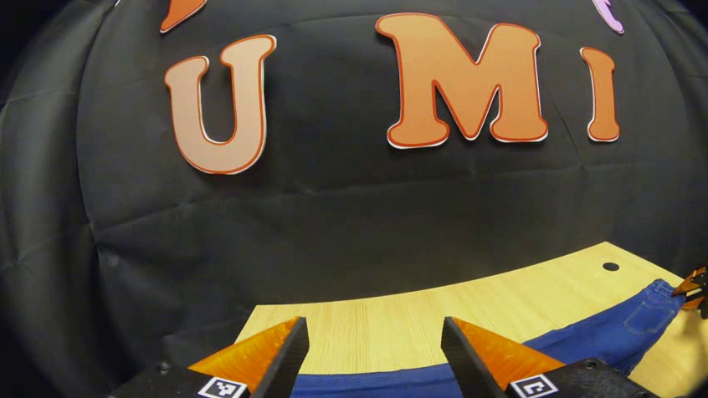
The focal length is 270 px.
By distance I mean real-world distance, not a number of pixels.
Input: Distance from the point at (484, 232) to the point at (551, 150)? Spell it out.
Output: twenty-nine centimetres
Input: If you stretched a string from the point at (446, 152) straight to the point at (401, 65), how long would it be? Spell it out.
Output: twenty-two centimetres
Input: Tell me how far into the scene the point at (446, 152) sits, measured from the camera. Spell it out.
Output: fifty-two centimetres
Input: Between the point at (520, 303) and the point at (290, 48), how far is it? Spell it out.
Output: eighty-one centimetres
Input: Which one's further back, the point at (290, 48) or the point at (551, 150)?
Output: the point at (551, 150)
